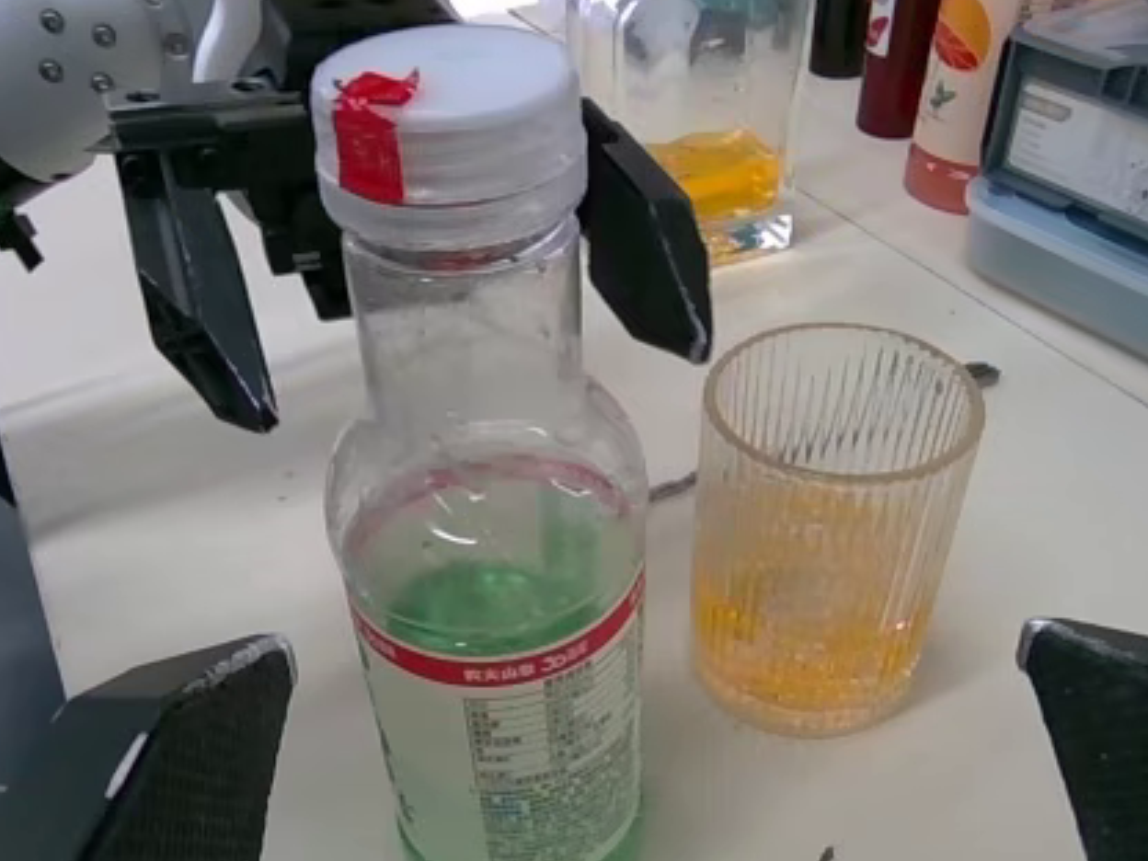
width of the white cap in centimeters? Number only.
3.7
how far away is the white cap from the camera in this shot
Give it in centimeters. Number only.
14.6
